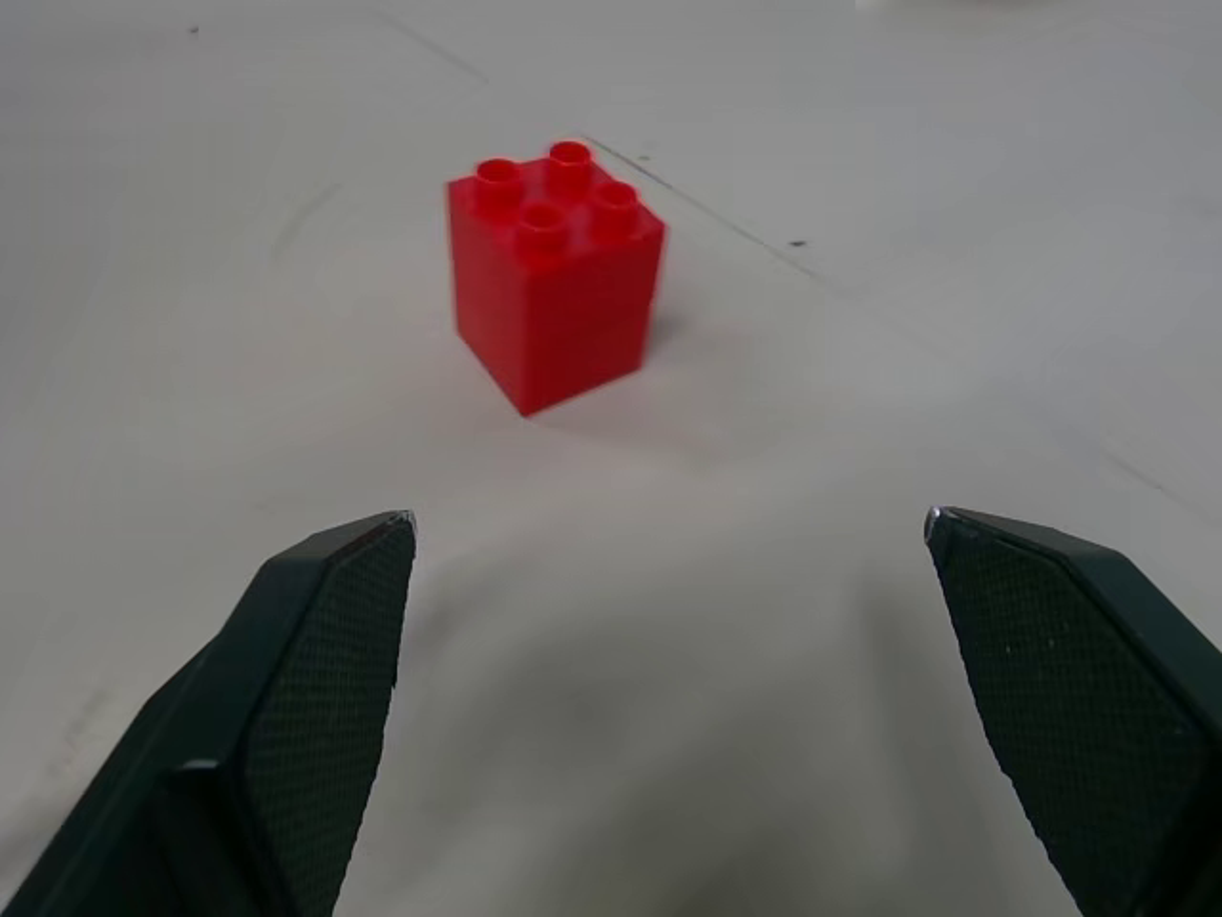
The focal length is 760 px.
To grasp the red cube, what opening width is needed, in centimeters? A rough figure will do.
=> 4 centimetres
